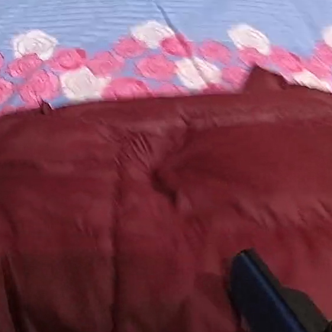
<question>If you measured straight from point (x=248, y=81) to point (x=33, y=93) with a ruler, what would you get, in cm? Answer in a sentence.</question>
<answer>From point (x=248, y=81) to point (x=33, y=93) it is 15 centimetres.</answer>
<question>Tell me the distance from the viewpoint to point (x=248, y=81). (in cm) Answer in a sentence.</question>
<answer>From the viewpoint of this photo, point (x=248, y=81) is 24 centimetres away.</answer>
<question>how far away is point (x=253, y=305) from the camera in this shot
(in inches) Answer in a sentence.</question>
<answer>Measured from the camera, point (x=253, y=305) is 4 inches away.</answer>
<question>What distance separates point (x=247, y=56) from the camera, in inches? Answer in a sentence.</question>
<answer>In camera coordinates, point (x=247, y=56) has a depth of 12 inches.</answer>
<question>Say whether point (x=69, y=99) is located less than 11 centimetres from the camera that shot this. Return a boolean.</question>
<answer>false</answer>
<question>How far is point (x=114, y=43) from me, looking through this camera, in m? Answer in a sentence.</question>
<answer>The estimated depth of point (x=114, y=43) from the camera is 0.29 metres.</answer>
